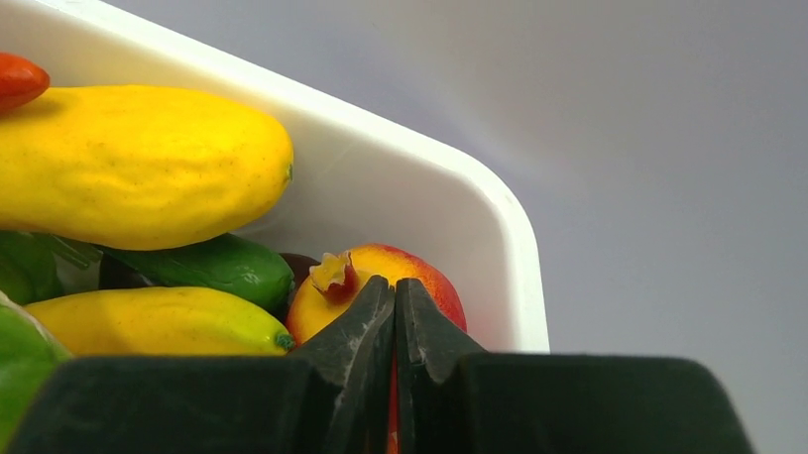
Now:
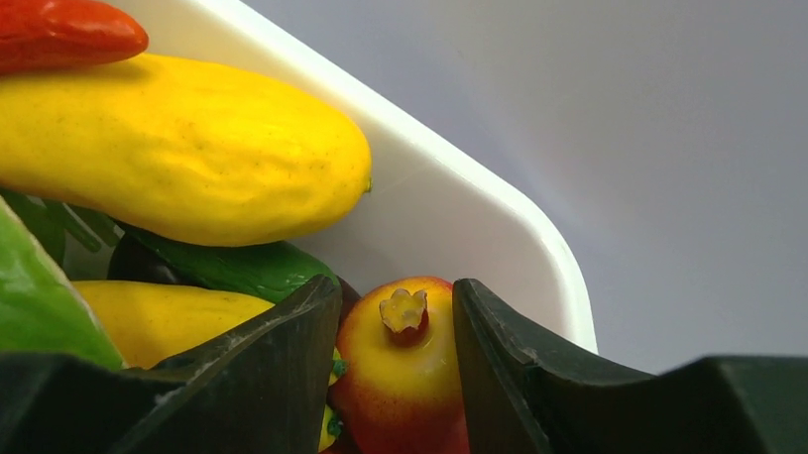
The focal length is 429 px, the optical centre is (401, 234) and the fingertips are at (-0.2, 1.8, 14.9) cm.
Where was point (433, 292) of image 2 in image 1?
[367, 254]
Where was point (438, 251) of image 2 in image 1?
[391, 218]
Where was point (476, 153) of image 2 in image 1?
[406, 120]
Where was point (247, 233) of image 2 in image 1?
[176, 234]
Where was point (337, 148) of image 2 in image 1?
[244, 143]
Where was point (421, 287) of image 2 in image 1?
[355, 255]
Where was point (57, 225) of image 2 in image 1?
[45, 250]
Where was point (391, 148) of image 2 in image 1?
[318, 131]
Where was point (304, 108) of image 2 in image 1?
[210, 111]
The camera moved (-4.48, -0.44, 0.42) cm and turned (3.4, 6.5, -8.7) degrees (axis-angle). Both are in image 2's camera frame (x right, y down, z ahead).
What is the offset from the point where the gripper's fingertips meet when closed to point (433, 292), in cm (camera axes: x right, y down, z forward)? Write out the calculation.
Match in image 1: (367, 254)
Lens distortion: small
Corrected for the turn = (367, 254) rotated by (-3.4, -6.5, 8.7) degrees = (313, 271)
Shift in x = 313 - 433 = -120 px
Pixels from centre = 313 - 401 = -88 px
Depth = (focal length · move right - pixels from centre · move ahead) / shift = (429 · (-4.48) - (-88) · 0.42) / (-120) = (-1921.92 - (-36.96)) / (-120) = -1884.96 / (-120) = 15.7 cm
Right of the camera = (x - centre x) · depth / focal length = (433 - 401) · 15.7 / 429 = 1.2 cm
Down from the camera = (y - centre y) · depth / focal length = (292 - 234) · 15.7 / 429 = 2.1 cm
Offset = (right, down, depth) - fingertips = (1.2, 2.1, 15.7) - (-0.2, 1.8, 14.9) = (1.4, 0.3, 0.8) cm
Between the fingers? yes
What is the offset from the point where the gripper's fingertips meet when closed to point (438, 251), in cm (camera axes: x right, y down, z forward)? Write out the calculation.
Match in image 1: (391, 218)
Lens distortion: small
Corrected for the turn = (391, 218) rotated by (-3.4, -6.5, 8.7) degrees = (343, 238)
Shift in x = 343 - 438 = -95 px
Pixels from centre = 343 - 401 = -58 px
Depth = (focal length · move right - pixels from centre · move ahead) / shift = (429 · (-4.48) - (-58) · 0.42) / (-95) = (-1921.92 - (-24.36)) / (-95) = -1897.56 / (-95) = 20.0 cm
Right of the camera = (x - centre x) · depth / focal length = (438 - 401) · 20.0 / 429 = 1.7 cm
Down from the camera = (y - centre y) · depth / focal length = (251 - 234) · 20.0 / 429 = 0.8 cm
Offset = (right, down, depth) - fingertips = (1.7, 0.8, 20.0) - (-0.2, 1.8, 14.9) = (1.9, -1.0, 5.1) cm
Between the fingers? no
